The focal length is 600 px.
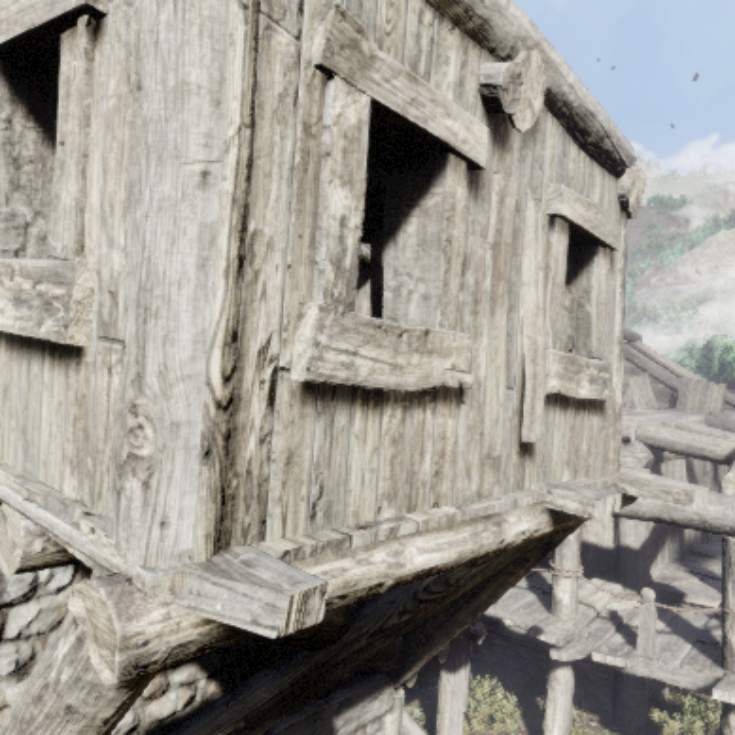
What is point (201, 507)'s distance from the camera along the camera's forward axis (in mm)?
1964

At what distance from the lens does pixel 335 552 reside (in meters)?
2.54

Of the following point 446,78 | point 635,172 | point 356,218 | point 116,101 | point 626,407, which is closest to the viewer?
point 116,101

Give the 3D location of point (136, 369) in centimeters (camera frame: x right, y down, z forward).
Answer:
(-77, 1, 195)

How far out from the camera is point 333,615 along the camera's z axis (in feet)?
13.0

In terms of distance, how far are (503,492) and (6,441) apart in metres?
2.88

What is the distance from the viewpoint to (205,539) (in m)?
1.98

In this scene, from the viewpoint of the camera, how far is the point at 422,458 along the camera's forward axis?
3169 millimetres

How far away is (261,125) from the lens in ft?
7.25

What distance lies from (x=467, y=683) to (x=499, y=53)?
8392 millimetres

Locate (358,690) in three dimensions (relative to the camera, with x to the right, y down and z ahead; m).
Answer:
(-0.12, 3.45, 6.29)

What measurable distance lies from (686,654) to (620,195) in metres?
7.21

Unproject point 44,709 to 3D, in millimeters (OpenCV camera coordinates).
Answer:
(-1260, 1335, 2181)

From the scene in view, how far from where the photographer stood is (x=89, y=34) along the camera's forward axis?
7.81ft

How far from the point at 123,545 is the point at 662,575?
509 inches

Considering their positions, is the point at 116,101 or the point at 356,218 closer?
the point at 116,101

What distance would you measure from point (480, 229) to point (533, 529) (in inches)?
77.9

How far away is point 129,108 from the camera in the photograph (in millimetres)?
2207

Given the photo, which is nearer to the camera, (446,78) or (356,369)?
(356,369)

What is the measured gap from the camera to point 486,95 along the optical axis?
3489 millimetres

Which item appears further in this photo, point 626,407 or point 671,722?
point 626,407

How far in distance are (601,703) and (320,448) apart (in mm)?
11832

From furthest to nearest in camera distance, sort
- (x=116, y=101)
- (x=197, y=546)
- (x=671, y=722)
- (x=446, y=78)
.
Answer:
1. (x=671, y=722)
2. (x=446, y=78)
3. (x=116, y=101)
4. (x=197, y=546)
